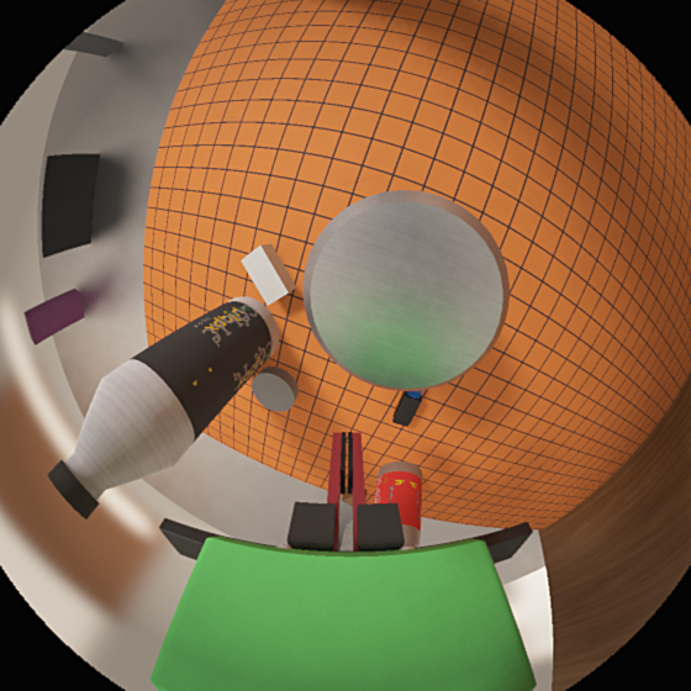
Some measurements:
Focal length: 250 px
Need depth of the can at column 406, row 290 from the camera.
69 mm
What's the range from the camera to the cap at column 275, row 389?
242 mm
Can you measure the cap at column 275, row 389 to the plug at column 407, row 407?
127 mm
How long would a straight line from the can at column 406, row 290 to the block at column 268, row 273 be?
145 mm
